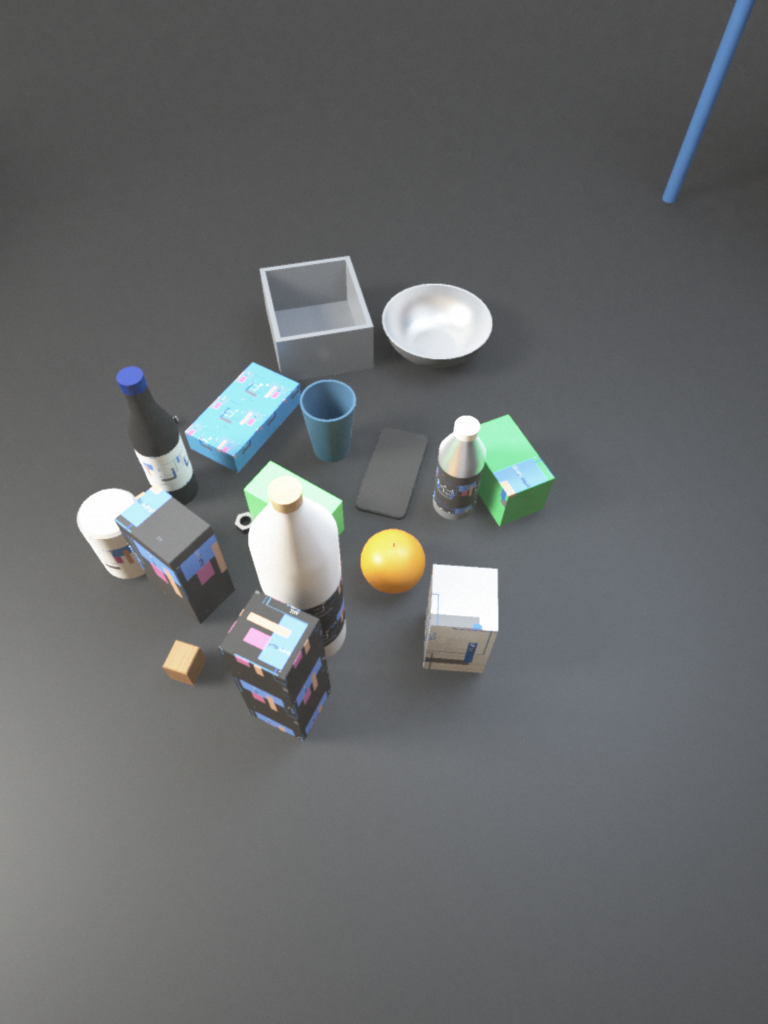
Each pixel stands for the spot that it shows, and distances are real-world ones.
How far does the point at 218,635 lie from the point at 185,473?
0.745ft

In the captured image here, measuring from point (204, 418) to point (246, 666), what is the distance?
0.483m

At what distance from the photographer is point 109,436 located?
1042 millimetres

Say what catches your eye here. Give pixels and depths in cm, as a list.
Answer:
- box (511, 472): 91.9 cm

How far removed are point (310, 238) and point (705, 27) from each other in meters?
1.362

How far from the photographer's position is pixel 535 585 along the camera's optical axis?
2.992 ft

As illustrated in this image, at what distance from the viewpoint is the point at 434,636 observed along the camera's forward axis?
762 millimetres

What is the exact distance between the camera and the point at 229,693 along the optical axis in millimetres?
827

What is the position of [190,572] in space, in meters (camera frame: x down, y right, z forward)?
(0.069, -0.222, 0.787)

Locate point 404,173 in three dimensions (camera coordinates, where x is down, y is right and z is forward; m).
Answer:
(-0.709, 0.043, 1.438)

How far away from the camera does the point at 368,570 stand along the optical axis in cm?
86.0

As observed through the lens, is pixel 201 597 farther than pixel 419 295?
No

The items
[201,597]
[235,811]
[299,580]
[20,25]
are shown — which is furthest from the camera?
[20,25]

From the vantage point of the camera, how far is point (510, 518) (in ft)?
3.136

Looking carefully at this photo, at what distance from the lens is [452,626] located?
738mm

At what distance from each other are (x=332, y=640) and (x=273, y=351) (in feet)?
1.796

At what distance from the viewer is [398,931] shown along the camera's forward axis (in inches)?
27.38

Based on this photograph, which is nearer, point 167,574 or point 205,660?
point 167,574
